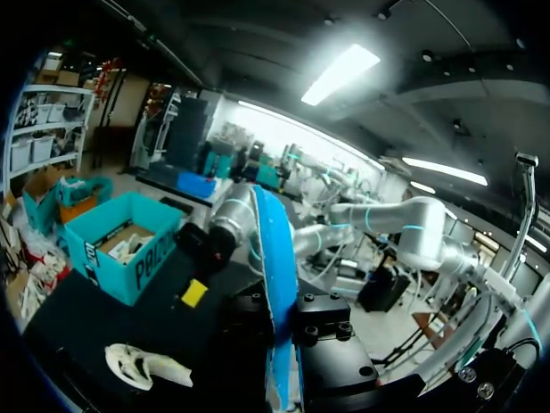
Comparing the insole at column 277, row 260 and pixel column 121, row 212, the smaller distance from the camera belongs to the insole at column 277, row 260.
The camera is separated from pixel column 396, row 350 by 90.7 cm.
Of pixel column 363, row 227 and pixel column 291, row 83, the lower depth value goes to pixel column 363, row 227.
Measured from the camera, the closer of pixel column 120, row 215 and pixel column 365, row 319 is pixel column 120, row 215.
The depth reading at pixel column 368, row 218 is 51.9 cm.
